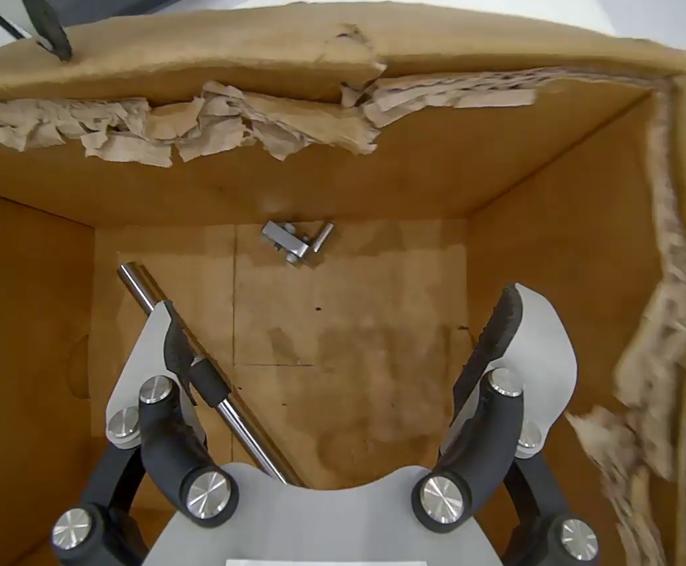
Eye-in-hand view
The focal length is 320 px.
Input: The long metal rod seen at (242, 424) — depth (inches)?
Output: roughly 8.9 inches
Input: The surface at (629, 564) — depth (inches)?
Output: roughly 3.8 inches
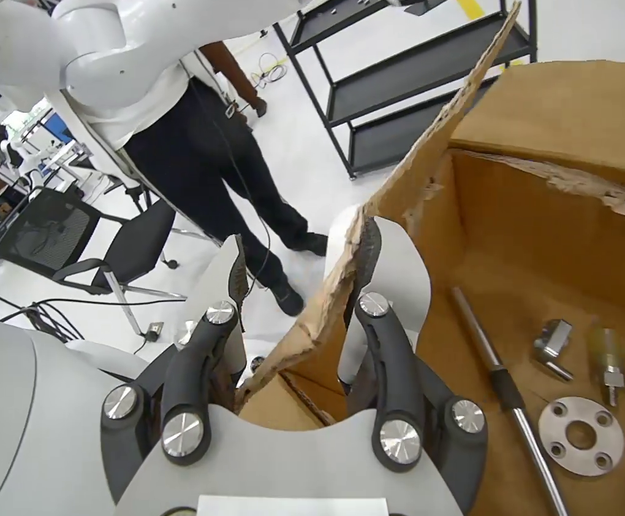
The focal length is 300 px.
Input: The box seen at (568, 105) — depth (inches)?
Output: roughly 8.0 inches
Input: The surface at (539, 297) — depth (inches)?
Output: roughly 11.6 inches
